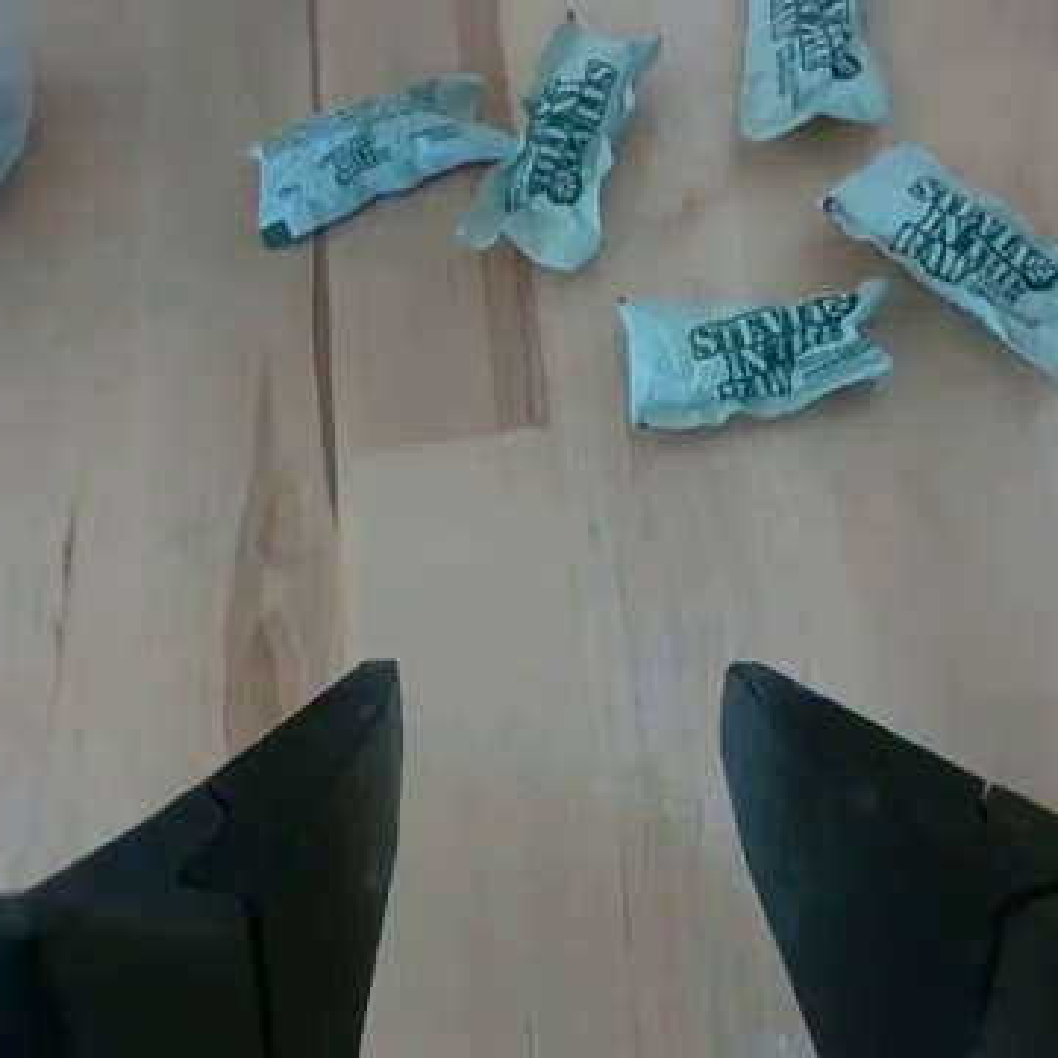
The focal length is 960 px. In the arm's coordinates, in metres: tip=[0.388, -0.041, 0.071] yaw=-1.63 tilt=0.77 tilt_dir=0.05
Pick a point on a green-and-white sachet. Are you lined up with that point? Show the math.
Green-and-white sachet: pixel (727, 362)
Spot straight below the gripper: (577, 789)
Error right in the picture ≈ 0.031 m
Error up in the picture ≈ 0.074 m
Picture right, in the arm's axes = (cos(yaw), sin(yaw)) = (cos(-1.63), sin(-1.63)) = (-0.059, -0.998)
Picture up, in the arm's axes = (-sin(yaw), cos(yaw)) = (0.998, -0.059)
Move = error right * picture right + error up * picture up = 0.031 * (-0.059, -0.998) + 0.074 * (0.998, -0.059) = (0.072, -0.035) m
Target = tip + move = (0.388, -0.041) + (0.072, -0.035) = (0.460, -0.076) m
Distance to move = sqrt(0.072^2 + (-0.035)^2) = 0.080 m
Lined up (within 0.02 m)? 0.080 >= 0.02, so no
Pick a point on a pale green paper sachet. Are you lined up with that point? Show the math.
Pale green paper sachet: pixel (1041, 295)
Spot straight below the gripper: (577, 789)
Error right in the picture ≈ 0.091 m
Error up in the picture ≈ 0.087 m
Picture right, in the arm's axes = (cos(yaw), sin(yaw)) = (cos(-1.63), sin(-1.63)) = (-0.059, -0.998)
Picture up, in the arm's axes = (-sin(yaw), cos(yaw)) = (0.998, -0.059)
Move = error right * picture right + error up * picture up = 0.091 * (-0.059, -0.998) + 0.087 * (0.998, -0.059) = (0.081, -0.096) m
Target = tip + move = (0.388, -0.041) + (0.081, -0.096) = (0.469, -0.137) m
Distance to move = sqrt(0.081^2 + (-0.096)^2) = 0.126 m
Lined up (within 0.02 m)? 0.126 >= 0.02, so no
